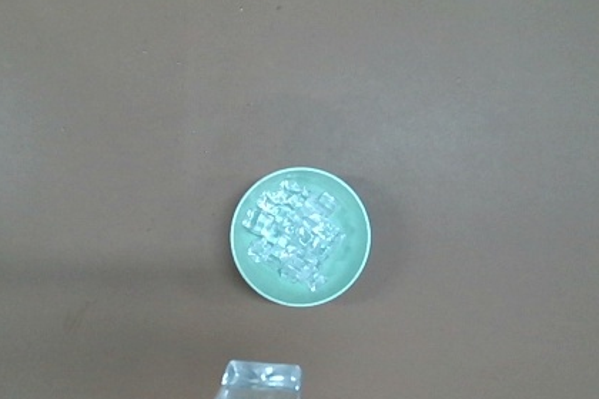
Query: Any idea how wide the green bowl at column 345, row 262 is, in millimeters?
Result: Around 135 millimeters.
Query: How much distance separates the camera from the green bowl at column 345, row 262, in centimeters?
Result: Around 55.4 centimeters.
